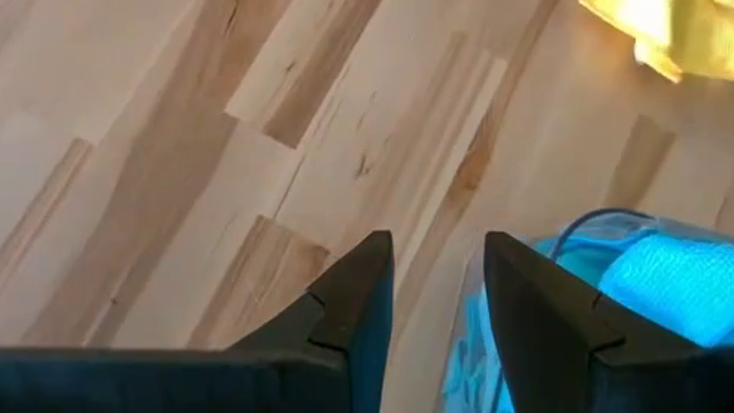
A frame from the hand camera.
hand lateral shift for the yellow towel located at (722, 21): 19cm to the right
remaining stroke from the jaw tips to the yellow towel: 22cm
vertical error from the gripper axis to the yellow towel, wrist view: 4cm up
